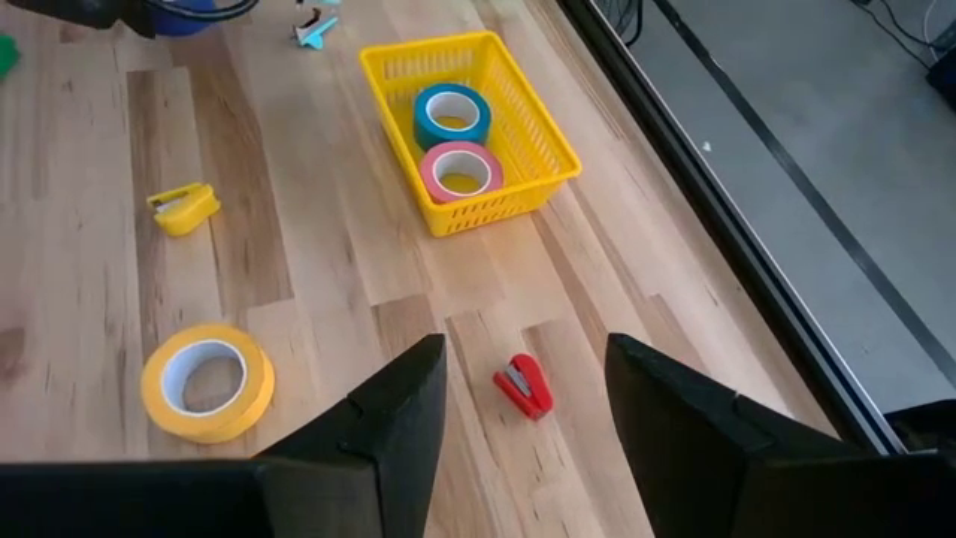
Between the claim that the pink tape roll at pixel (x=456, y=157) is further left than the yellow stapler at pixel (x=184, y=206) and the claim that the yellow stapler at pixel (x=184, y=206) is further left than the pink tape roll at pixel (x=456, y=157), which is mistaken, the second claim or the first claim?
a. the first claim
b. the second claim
a.
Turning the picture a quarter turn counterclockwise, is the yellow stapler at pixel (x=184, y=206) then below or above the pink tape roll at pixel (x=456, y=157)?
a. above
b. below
b.
